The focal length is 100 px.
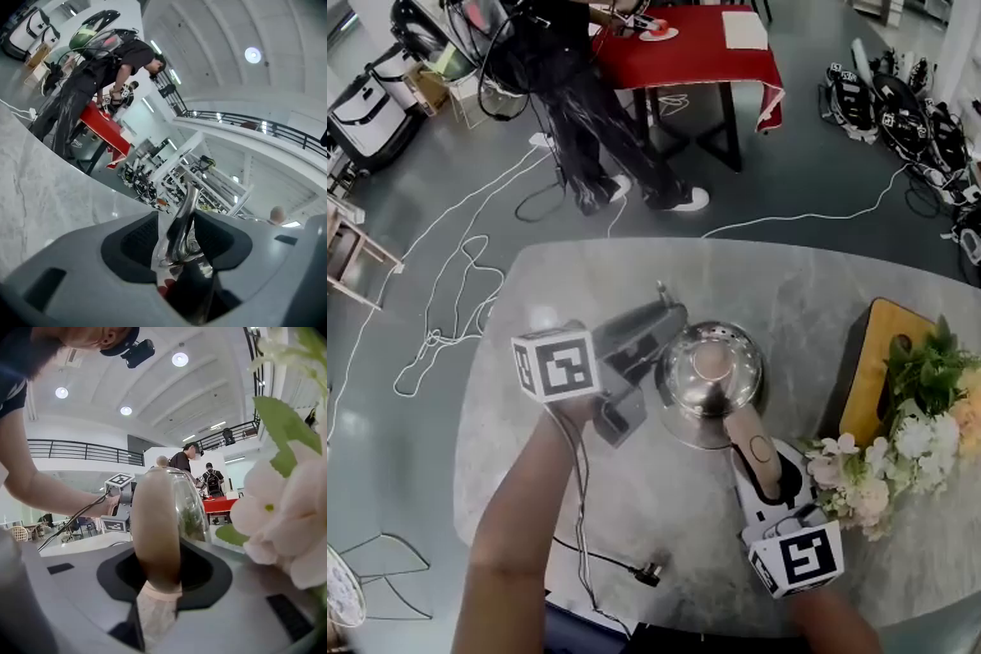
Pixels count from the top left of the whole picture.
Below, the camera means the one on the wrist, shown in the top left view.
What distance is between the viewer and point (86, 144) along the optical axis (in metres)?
1.70

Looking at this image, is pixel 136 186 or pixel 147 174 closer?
pixel 136 186

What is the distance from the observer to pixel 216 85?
408.3cm

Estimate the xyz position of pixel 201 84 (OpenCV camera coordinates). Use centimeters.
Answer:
(219.6, -494.6, 473.6)

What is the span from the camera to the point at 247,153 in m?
1.77

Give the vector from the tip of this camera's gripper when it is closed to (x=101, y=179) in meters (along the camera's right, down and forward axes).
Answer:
(-1.028, 0.206, 1.328)

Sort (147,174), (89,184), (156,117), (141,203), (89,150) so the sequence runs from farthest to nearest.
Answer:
(156,117)
(147,174)
(89,150)
(141,203)
(89,184)

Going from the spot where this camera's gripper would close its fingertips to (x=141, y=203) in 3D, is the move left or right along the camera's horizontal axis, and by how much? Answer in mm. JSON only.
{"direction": "left", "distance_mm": 105}

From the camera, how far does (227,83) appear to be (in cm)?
354.4

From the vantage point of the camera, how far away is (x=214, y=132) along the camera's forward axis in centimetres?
245.9

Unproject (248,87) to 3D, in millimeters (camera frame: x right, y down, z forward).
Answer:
(3870, -3611, 2779)

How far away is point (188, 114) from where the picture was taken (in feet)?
15.63

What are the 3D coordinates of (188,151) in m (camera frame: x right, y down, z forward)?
(0.748, -0.355, 2.796)

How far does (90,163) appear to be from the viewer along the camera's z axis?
4.001 feet

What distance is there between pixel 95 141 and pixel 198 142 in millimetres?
2842

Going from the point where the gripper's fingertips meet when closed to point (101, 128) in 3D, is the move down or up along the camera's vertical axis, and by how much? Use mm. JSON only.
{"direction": "up", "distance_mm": 378}

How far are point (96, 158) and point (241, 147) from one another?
279.9cm

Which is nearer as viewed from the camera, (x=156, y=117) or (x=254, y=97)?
(x=254, y=97)

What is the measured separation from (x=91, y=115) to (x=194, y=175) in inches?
89.33

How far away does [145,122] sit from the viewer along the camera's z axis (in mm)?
5042

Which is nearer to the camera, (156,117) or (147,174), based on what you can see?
(147,174)

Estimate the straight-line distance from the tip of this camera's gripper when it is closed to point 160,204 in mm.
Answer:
2625

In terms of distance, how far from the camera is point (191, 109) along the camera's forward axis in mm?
6495

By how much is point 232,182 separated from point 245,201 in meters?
0.54

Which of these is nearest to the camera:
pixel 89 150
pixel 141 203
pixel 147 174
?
pixel 141 203

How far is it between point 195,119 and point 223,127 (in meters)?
1.29

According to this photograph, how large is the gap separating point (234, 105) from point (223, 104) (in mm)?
672
